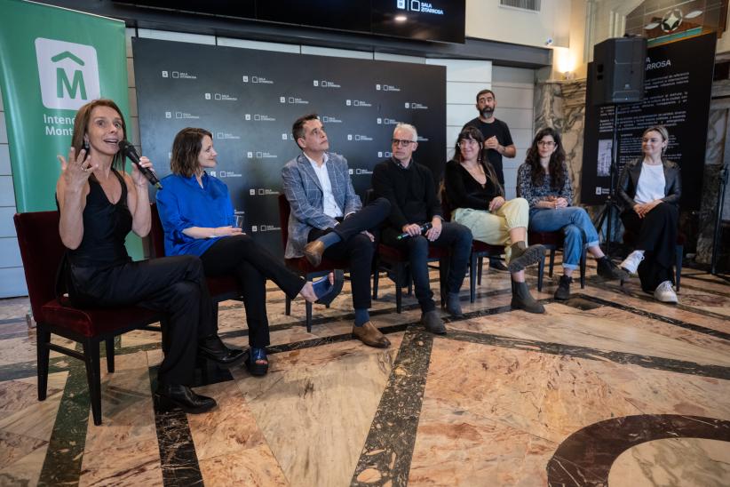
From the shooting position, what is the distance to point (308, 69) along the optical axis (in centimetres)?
454

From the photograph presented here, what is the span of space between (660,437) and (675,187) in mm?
2675

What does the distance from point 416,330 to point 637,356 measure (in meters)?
1.14

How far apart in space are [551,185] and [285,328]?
229cm

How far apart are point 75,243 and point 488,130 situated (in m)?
3.72

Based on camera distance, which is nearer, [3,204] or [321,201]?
[321,201]

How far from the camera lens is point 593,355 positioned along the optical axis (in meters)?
2.38

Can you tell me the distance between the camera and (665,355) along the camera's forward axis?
238 cm

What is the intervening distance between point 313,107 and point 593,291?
2984 mm

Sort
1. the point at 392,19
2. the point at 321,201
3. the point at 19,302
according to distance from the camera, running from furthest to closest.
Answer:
1. the point at 392,19
2. the point at 19,302
3. the point at 321,201

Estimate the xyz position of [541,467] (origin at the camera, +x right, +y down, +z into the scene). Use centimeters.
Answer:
(56, 71, 151)

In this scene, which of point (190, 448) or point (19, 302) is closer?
point (190, 448)

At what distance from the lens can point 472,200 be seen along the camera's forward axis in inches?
132

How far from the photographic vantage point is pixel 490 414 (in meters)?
1.84

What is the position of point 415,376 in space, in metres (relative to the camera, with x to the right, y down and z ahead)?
(0.23, 0.61, 2.17)

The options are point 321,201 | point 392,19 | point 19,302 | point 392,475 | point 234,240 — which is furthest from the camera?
point 392,19

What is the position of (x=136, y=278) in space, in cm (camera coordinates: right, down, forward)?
(-90, 14, 185)

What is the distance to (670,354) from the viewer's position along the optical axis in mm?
2389

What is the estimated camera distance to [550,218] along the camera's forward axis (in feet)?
11.4

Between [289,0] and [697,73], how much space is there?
3.72 m

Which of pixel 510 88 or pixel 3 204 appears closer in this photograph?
pixel 3 204

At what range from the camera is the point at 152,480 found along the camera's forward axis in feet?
4.83

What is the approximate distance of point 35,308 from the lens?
6.31 ft
